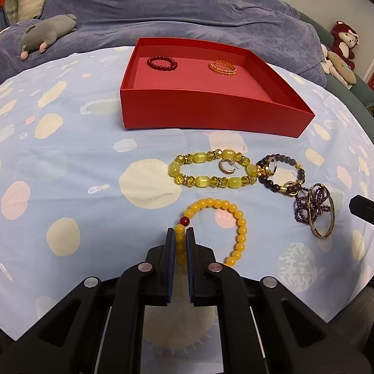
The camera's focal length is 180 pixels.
<question>Tell me which of the point at [149, 245] and the point at [37, 117] sits nearer to the lens.
[a] the point at [37, 117]
[b] the point at [149, 245]</question>
<answer>b</answer>
<question>Give an estimate of the distance between the point at [103, 114] and the point at [37, 117].
[a] 0.115 metres
[b] 0.246 metres</question>
<answer>a</answer>
<question>Depth reading at the point at [173, 160]?
[a] 0.165 metres
[b] 0.363 metres</question>
<answer>a</answer>
<question>What's the camera depth reading for the point at [243, 208]?
[a] 0.273 metres
[b] 0.152 metres</question>
<answer>b</answer>
<question>What's the distance to the point at [271, 180] from the camera position?
[a] 0.090 metres
[b] 0.173 metres</question>
<answer>b</answer>
<question>Seen from the camera, which is farther off, the point at [171, 185] or the point at [103, 114]?
[a] the point at [103, 114]
[b] the point at [171, 185]</question>
<answer>a</answer>
